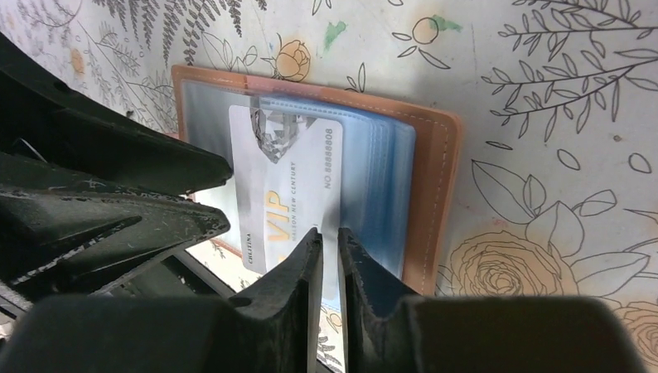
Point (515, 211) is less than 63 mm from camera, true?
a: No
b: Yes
a: No
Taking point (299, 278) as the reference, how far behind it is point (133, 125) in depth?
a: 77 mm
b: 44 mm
a: 77 mm
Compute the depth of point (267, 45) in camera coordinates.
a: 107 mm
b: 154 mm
b: 154 mm
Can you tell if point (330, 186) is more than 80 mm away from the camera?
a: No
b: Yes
b: Yes
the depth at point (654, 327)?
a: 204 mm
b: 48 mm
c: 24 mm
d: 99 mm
d: 99 mm
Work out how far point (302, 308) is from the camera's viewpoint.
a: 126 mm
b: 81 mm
b: 81 mm
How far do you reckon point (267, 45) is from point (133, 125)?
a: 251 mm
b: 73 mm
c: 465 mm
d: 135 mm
b: 73 mm
